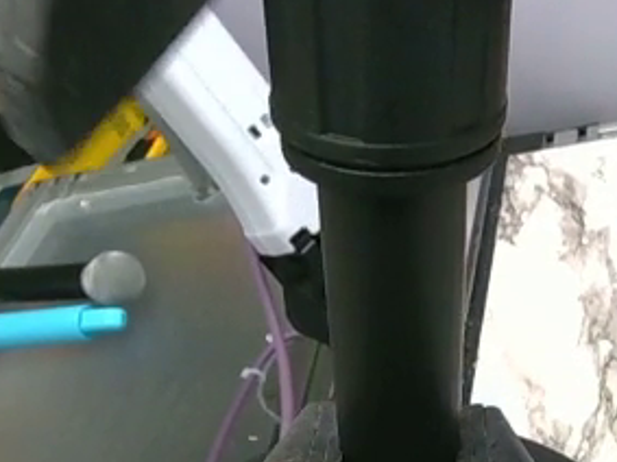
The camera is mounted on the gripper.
What distance is pixel (51, 112) from the camera at? Roughly 10.0 cm
Give me the depth of pixel (517, 382). Roughly 55.3 cm
What's the depth of pixel (125, 288) in this frame? Roughly 79.4 cm
